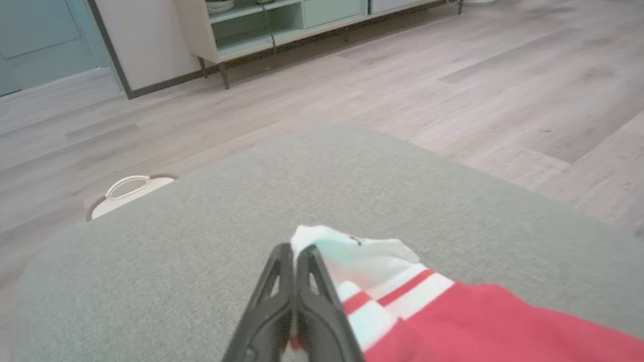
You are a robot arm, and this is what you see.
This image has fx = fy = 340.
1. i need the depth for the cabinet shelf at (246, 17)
about 1.9m
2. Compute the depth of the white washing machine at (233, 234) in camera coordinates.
There isn't a white washing machine in this view.
